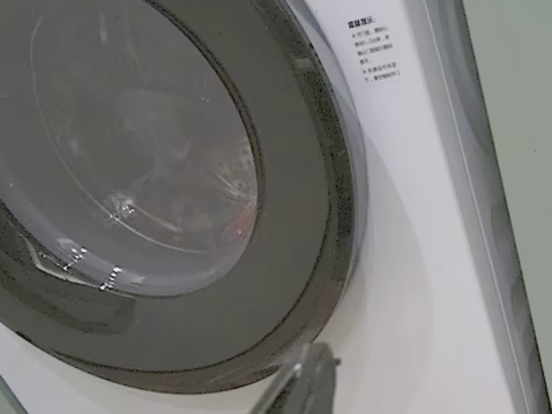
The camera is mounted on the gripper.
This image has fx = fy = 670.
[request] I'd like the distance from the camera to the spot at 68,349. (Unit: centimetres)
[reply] About 77.5 centimetres
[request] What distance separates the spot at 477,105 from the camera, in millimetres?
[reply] About 541 millimetres
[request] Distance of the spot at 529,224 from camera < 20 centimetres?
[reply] No
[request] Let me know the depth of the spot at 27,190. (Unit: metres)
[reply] About 0.770 metres
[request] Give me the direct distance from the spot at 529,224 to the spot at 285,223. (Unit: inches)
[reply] About 8.4 inches
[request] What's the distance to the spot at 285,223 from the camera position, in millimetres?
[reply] About 590 millimetres
